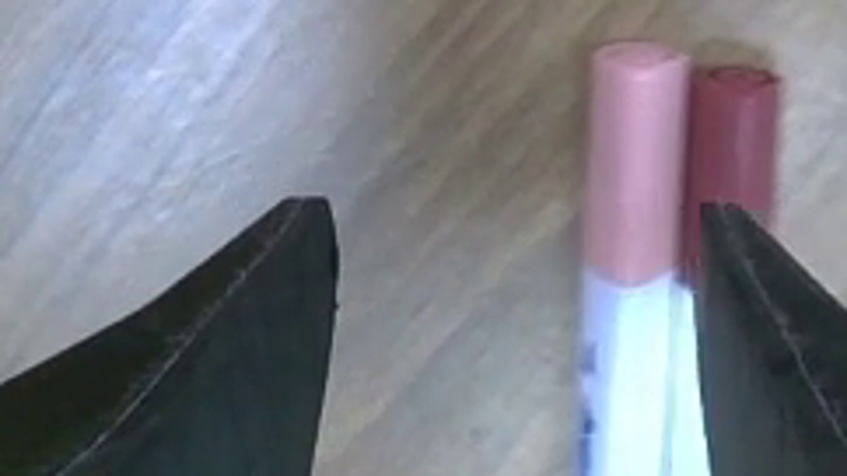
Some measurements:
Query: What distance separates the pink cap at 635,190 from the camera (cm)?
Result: 18.5
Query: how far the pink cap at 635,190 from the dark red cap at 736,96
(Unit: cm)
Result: 1.9
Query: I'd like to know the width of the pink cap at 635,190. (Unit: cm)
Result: 1.2
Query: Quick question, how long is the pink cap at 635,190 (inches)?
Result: 1.3
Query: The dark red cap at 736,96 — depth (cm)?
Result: 17.9
